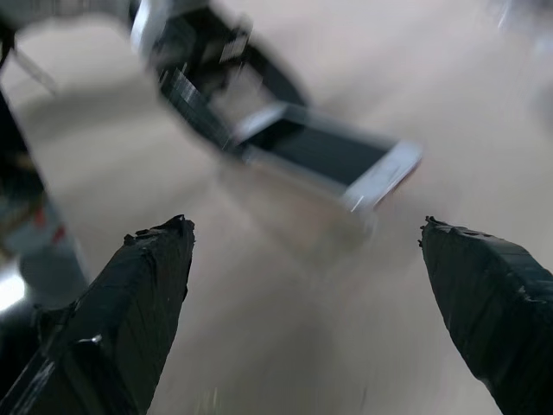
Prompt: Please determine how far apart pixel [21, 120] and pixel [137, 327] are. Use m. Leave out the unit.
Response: 0.355

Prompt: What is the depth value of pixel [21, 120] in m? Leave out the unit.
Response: 0.325

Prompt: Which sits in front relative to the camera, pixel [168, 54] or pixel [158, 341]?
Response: pixel [158, 341]

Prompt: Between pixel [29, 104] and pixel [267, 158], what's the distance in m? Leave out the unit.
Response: 0.280

